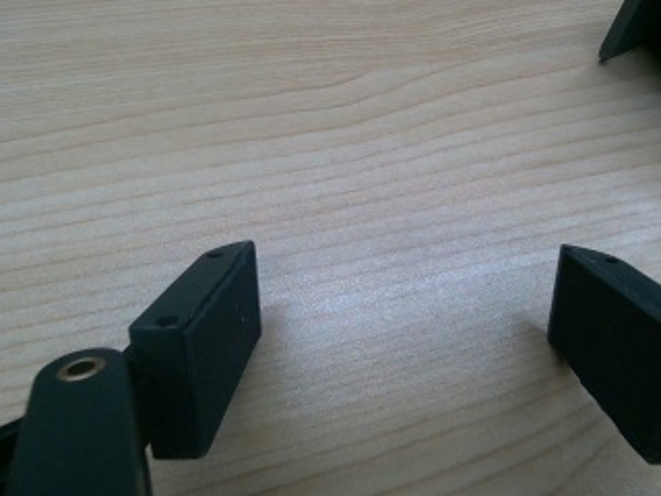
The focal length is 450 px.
Depth estimate for pixel (513, 209), please.
12.1cm
Depth estimate for pixel (476, 453), please.
9.2cm
Depth estimate for pixel (300, 207), please.
12.5cm
Depth estimate for pixel (199, 228), please.
12.4cm
Depth estimate for pixel (354, 54), please.
15.4cm
Depth estimate for pixel (436, 151), please.
13.2cm
